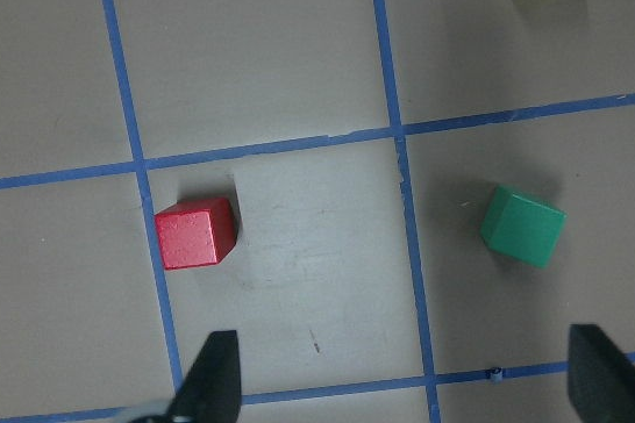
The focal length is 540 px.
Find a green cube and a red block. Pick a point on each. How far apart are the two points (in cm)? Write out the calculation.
Green cube: pixel (521, 228), depth ~ 45.0 cm
Red block: pixel (195, 230), depth ~ 45.5 cm
Offset in the image plane ~ 27.4 cm
Depth offset = 45.5 - 45.0 = 0.5 cm
Distance = sqrt(offset in the image plane**2 + depth offset**2) = sqrt(27.4**2 + 0.5**2) = 27.4 cm
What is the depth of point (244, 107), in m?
0.49
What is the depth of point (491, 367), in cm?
50.7
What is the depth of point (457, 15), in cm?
47.7
